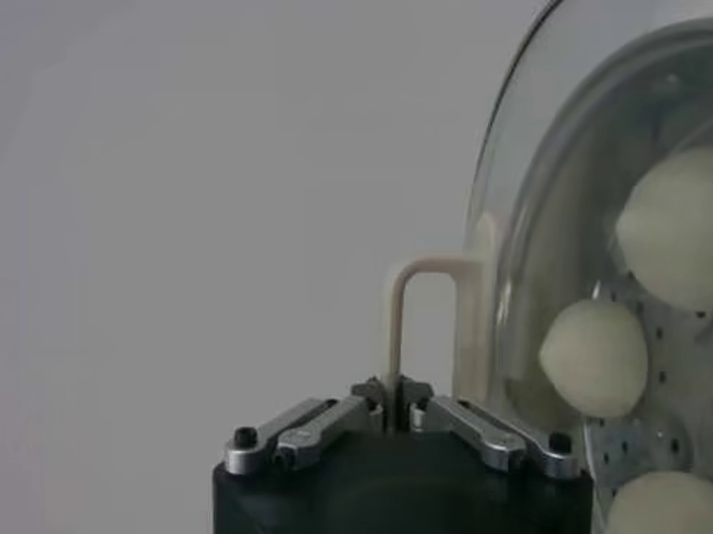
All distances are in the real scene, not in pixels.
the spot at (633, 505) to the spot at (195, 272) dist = 43.1cm.
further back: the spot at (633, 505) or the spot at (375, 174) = The spot at (375, 174).
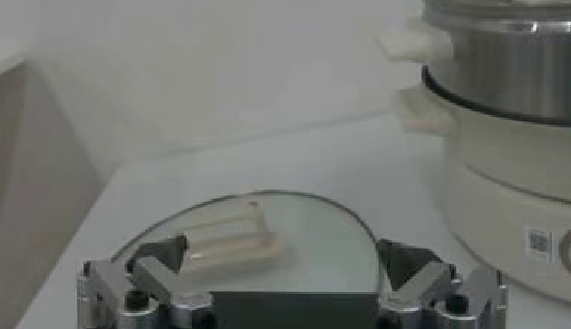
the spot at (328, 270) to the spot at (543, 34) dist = 26.4cm.
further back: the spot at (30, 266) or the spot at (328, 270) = The spot at (30, 266).
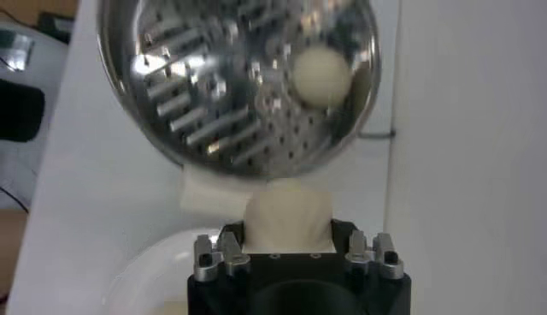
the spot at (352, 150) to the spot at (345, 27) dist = 24.0cm.
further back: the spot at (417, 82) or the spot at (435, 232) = The spot at (417, 82).
